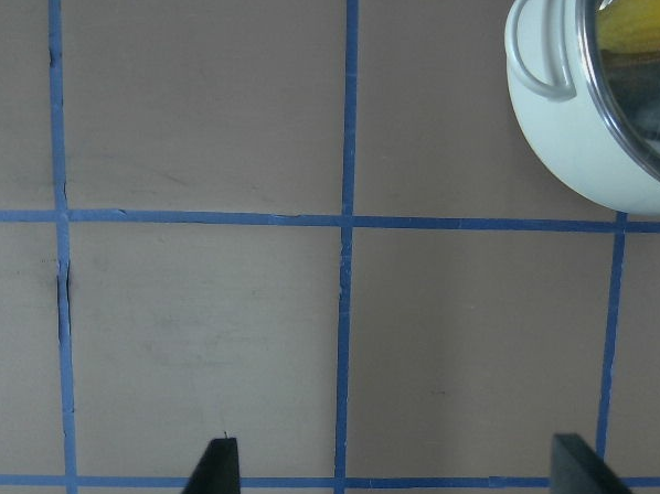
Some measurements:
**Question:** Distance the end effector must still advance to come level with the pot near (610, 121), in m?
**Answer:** About 0.159 m.

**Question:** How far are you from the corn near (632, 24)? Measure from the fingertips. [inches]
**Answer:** About 13.6 in.

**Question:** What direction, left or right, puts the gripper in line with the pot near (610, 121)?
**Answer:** Right.

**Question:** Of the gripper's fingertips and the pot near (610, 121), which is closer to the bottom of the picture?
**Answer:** The gripper's fingertips.

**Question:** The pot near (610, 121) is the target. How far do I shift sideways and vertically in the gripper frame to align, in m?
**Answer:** 0.144 m to the right and 0.127 m up.

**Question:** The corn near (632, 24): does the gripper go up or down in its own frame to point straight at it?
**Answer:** Up.

